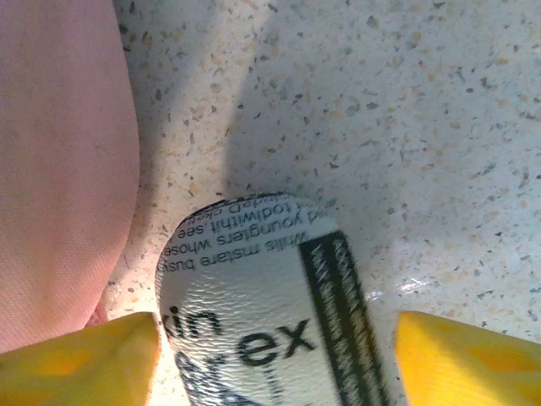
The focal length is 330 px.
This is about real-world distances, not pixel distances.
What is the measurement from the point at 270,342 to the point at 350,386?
0.085ft

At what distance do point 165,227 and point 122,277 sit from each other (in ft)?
0.091

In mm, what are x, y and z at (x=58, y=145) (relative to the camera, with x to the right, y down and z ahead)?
(-70, -20, 107)

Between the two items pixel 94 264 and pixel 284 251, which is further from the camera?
pixel 94 264

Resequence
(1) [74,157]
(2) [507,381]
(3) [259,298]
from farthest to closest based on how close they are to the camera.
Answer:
(1) [74,157] → (3) [259,298] → (2) [507,381]

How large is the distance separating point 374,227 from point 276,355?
0.184 feet

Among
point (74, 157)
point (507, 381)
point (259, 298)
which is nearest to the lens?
point (507, 381)

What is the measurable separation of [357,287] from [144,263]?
78mm

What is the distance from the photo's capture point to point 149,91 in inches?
4.25

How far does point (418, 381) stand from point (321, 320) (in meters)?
0.027

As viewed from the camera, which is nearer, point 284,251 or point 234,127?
point 284,251

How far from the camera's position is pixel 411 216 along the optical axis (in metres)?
0.114

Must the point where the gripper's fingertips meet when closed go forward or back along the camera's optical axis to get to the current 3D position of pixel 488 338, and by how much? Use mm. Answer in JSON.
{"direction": "back", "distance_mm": 21}

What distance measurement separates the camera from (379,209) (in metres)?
0.114

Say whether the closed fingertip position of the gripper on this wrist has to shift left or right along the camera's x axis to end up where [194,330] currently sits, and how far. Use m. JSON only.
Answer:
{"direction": "left", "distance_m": 0.021}

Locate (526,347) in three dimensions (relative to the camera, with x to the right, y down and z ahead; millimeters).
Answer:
(53, 29, 68)

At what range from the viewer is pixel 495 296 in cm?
12.0

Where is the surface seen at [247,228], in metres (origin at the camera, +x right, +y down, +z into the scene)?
(-0.006, 0.006, 0.087)

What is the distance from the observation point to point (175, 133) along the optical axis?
4.37 inches

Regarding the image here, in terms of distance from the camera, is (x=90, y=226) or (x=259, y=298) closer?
(x=259, y=298)

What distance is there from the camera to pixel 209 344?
0.279 ft

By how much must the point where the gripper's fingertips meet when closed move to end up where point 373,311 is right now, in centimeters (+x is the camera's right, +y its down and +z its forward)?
(3.7, 0.5, 3.1)

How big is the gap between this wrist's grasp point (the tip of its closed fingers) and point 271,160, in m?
0.054

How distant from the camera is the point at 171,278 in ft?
0.291

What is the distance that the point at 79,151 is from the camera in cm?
11.0

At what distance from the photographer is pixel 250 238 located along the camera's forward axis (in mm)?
86

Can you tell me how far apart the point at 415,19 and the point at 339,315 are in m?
0.090
